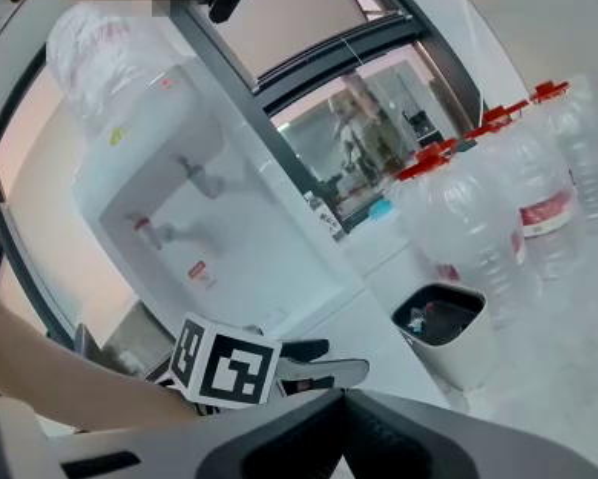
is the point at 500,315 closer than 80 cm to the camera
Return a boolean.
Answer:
true
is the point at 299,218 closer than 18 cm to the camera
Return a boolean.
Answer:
false
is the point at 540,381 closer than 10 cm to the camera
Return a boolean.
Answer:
false
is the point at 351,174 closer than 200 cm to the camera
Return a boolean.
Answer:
true
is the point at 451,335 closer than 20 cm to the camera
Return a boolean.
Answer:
false
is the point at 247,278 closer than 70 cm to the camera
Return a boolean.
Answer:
true
